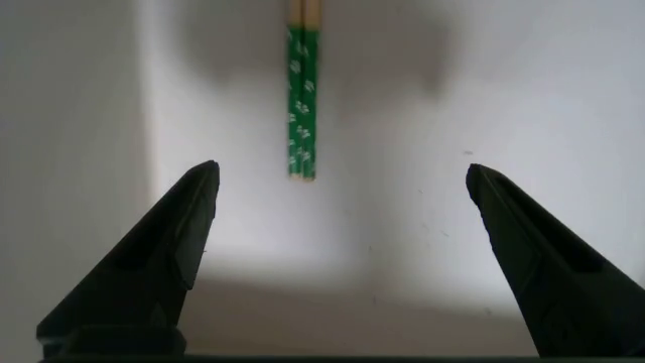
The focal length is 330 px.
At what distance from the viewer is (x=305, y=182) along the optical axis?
0.179 m

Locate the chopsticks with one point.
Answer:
[302, 96]

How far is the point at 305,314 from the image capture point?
214 millimetres

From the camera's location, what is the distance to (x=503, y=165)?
0.535 ft
